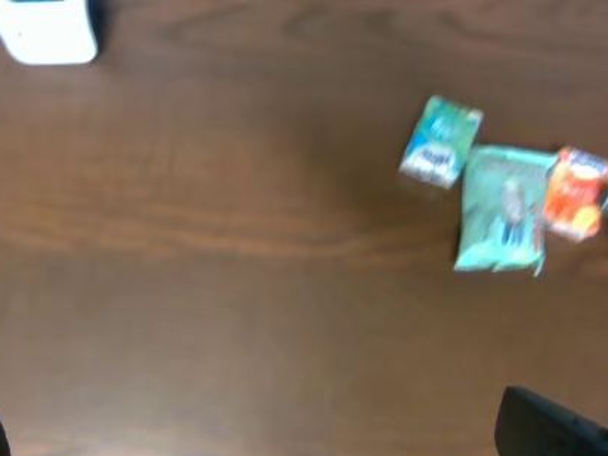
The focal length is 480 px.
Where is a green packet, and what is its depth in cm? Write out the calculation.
Pixel: (441, 141)
Edge pixels: (425, 181), (456, 102)
Span in pixels = √((456 − 425)² + (181 − 102)²) = 85 px
Real span ≈ 8.3 cm
Distance from the camera = focal length × real span ÷ span in pixels = 480 × 8.3 ÷ 85 = 46.9 cm
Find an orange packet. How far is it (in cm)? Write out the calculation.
Pixel: (580, 193)
Edge pixels: (563, 236), (590, 154)
Span in pixels = √((590 − 563)² + (236 − 154)²) = 86 px
Real span ≈ 8.2 cm
Distance from the camera = focal length × real span ÷ span in pixels = 480 × 8.2 ÷ 86 = 45.8 cm
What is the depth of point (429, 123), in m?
0.459
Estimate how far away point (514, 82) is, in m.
0.499
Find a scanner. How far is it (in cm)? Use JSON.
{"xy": [45, 30], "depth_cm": 45.9}
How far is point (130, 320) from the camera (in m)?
0.448
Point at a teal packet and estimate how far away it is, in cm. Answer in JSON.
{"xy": [503, 210], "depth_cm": 43.1}
